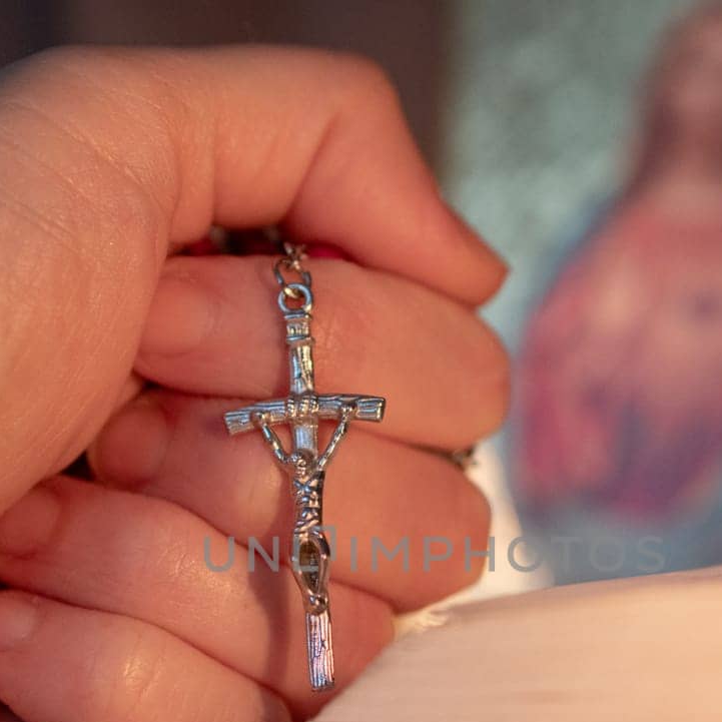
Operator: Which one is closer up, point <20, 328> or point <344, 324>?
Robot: Point <20, 328>, it seems.
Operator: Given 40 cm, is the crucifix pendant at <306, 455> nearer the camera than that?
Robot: Yes
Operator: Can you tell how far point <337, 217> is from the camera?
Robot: Close to 24.6 cm.
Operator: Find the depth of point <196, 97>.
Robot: 22.6 cm or so.
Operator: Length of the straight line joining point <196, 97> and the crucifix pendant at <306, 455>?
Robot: roughly 4.7 cm
